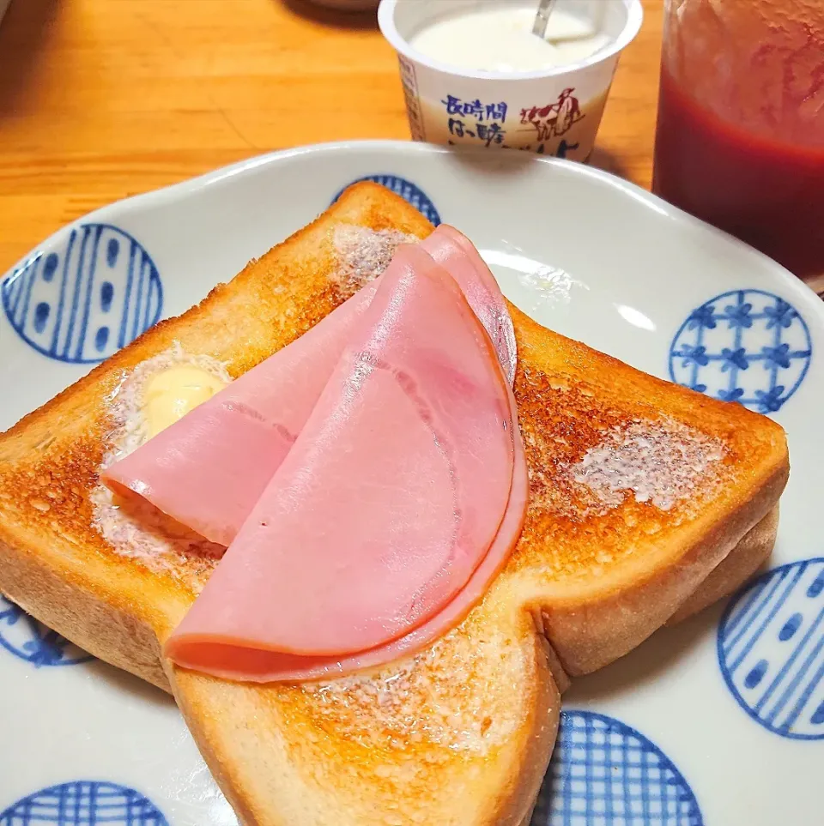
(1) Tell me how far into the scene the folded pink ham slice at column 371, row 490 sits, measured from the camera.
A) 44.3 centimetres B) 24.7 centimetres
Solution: B
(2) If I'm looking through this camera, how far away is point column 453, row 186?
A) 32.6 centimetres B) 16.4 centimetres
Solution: A
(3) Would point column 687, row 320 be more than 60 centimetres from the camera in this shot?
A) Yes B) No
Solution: B
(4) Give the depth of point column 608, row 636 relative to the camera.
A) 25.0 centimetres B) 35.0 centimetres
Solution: A
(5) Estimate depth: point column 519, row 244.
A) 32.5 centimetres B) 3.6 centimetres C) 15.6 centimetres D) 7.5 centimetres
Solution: A
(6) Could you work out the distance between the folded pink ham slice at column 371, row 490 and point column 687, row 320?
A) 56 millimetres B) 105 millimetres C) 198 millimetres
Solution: B
